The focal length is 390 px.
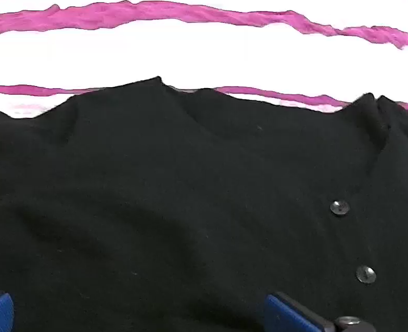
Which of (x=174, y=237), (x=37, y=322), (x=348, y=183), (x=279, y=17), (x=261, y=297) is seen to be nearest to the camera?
(x=37, y=322)

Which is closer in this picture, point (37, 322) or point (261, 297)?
point (37, 322)

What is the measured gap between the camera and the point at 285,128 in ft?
1.02

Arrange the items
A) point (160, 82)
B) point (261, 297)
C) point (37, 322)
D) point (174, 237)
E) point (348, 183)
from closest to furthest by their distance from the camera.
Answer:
point (37, 322) → point (261, 297) → point (174, 237) → point (348, 183) → point (160, 82)

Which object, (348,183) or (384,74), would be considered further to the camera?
(384,74)

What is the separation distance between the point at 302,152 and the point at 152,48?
0.23 metres

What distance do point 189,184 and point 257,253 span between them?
63 mm

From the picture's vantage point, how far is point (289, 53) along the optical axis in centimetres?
44.7

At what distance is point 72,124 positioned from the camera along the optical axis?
0.28 meters

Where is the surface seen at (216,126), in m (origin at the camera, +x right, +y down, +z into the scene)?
(0.010, -0.030, 0.302)

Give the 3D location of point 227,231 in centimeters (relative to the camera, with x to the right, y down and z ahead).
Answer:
(1.3, 3.4, 20.4)

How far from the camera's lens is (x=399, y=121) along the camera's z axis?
343mm

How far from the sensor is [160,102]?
0.32 m

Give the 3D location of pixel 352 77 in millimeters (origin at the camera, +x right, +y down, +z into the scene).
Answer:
(174, -104, 421)

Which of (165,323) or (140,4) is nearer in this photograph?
(165,323)

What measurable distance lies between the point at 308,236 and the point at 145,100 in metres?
0.17

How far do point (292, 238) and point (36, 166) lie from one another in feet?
0.53

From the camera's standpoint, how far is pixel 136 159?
0.823 feet

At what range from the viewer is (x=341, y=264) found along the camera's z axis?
0.20 meters

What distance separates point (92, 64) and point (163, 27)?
13.6 centimetres

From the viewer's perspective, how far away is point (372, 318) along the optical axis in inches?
6.68

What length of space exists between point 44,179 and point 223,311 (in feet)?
0.43

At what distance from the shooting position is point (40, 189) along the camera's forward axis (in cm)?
21.2
